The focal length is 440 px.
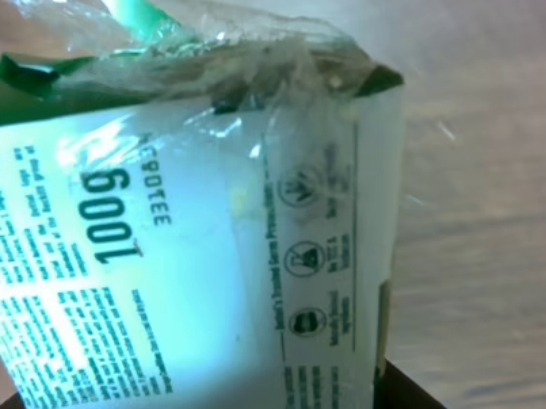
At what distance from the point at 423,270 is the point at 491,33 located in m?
0.119

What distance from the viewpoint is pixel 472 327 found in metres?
0.247

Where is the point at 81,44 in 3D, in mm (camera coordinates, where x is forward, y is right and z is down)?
(229, -104, -87)

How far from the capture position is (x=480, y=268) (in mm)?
241

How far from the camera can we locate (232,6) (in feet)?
0.728

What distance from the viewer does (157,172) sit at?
0.047m

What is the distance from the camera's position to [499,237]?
0.238 meters

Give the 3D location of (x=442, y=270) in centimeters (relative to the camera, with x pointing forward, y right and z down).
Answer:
(24.2, 8.8, 3.5)

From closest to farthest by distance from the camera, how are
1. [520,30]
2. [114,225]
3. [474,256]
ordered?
[114,225] → [520,30] → [474,256]

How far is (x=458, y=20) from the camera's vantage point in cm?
22.0

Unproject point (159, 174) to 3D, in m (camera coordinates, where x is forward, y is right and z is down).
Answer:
(0.047, -0.012, -0.003)

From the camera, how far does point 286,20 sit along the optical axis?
0.222m

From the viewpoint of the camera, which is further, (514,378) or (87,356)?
(514,378)

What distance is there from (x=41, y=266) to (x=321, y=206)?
3.4 cm

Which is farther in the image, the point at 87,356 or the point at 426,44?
the point at 426,44

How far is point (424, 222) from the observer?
0.238 meters

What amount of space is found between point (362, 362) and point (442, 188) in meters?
0.190

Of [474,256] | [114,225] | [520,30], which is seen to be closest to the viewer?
[114,225]

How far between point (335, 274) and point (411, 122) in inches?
7.54

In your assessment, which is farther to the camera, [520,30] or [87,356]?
[520,30]

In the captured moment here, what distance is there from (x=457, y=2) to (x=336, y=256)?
209 mm

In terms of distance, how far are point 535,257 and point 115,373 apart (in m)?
0.238

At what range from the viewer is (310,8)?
0.727 ft
